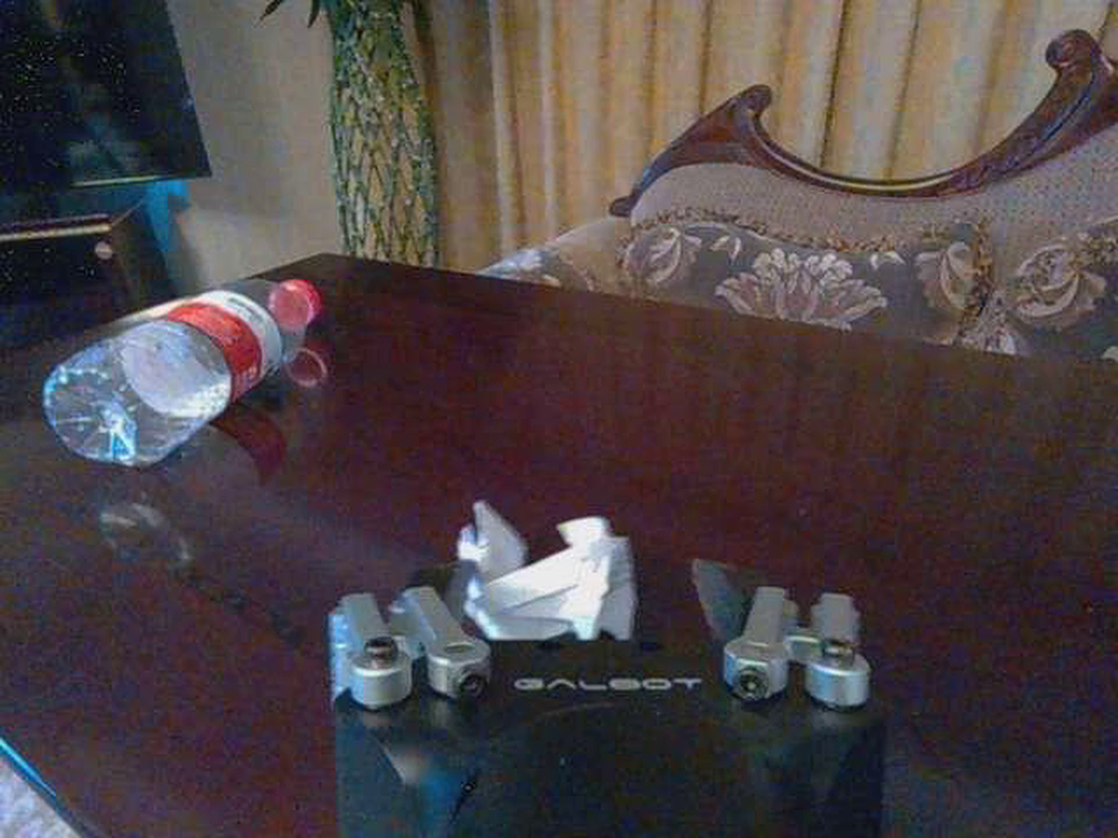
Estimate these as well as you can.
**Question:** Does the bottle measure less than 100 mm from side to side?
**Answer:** yes

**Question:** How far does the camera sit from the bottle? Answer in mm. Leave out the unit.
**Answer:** 317

